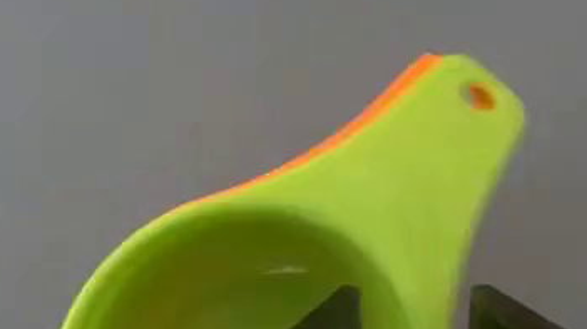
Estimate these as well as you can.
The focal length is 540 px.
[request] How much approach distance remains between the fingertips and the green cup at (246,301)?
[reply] 2.5 centimeters.
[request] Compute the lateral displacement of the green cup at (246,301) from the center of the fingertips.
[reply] Left 4.1 centimeters.
